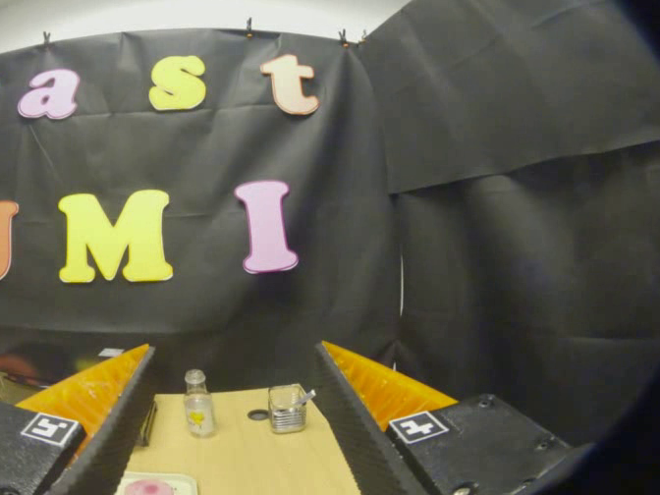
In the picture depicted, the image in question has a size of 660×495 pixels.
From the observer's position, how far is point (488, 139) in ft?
2.345

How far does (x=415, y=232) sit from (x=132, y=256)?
88.0cm

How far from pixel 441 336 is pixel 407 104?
0.834 meters

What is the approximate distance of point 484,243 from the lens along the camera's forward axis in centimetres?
78.4

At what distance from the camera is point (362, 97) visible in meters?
1.073

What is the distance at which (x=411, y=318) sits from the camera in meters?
1.040

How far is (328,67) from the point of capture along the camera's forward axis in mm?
1038

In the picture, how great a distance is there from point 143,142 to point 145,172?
0.112 meters

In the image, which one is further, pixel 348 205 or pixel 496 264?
pixel 348 205

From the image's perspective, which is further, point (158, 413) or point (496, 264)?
point (496, 264)

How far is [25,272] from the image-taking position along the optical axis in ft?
1.946

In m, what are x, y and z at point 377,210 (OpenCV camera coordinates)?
(0.168, -0.138, 1.071)

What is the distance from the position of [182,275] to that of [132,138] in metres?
0.513

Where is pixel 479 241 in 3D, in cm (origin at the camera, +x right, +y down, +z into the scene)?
(41.9, -1.2, 79.7)

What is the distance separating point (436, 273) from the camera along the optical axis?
944 mm

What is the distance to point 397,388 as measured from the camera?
0.110m
